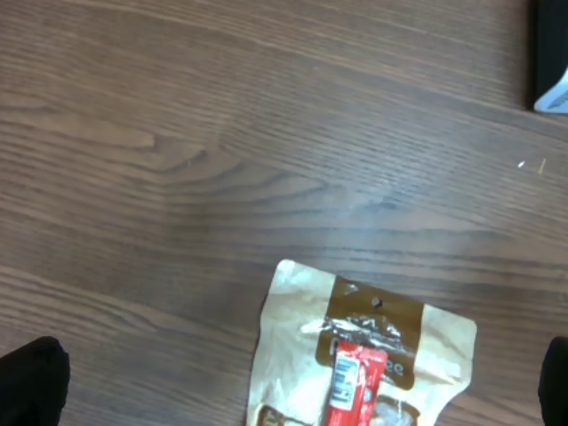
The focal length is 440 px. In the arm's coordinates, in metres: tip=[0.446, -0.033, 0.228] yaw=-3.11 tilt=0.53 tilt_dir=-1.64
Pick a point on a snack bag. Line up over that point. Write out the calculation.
Snack bag: at (333, 320)
Going straight down, the gripper lands at: (278, 276)
Error right in the picture ≈ 0.039 m
Error up in the picture ≈ -0.030 m
Picture right, in the arm's axes = (cos(yaw), sin(yaw)) = (cos(-3.11), sin(-3.11)) = (-1.000, -0.032)
Picture up, in the arm's axes = (-sin(yaw), cos(yaw)) = (0.032, -1.000)
Move = error right × picture right + error up × picture up = 0.039 × (-1.000, -0.032) + (-0.030) × (0.032, -1.000) = (-0.040, 0.029) m
Target = tip + move = (0.446, -0.033) + (-0.040, 0.029) = (0.406, -0.004) m
Distance to move = √((-0.040)² + 0.029²) = 0.049 m
Lined up before moving (within 0.02 m)? 0.049 ≥ 0.02, so no
